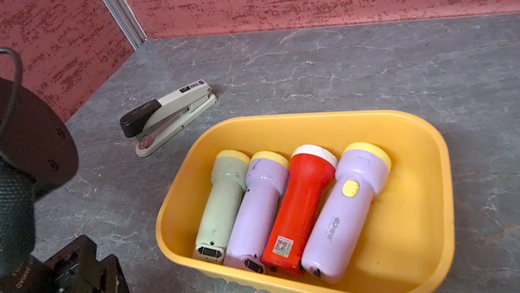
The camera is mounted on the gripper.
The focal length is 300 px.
Input: Which is nearer to bumping into the top border of the picture: the lilac flashlight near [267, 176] or the stapler?
Output: the stapler
Input: Suppose a lens blur is added that grows stronger with distance from the camera. Which of the stapler or the lilac flashlight would be more blurred?
Output: the stapler
Input: Suppose the stapler is pushed on its left side, camera view. Does it slide toward the lilac flashlight?
Output: yes
Input: At a constant speed, which of the stapler or the lilac flashlight would the camera reach later if heading straight for it?
Output: the stapler
Input: To push the lilac flashlight toward the stapler, should I put my hand on the right or left side of the lilac flashlight, as seen from the camera?
Output: right
Input: If this photo were flipped left-to-right, on which side would the shallow orange-yellow plastic tray near [400, 263] appear, right or left?
Output: left
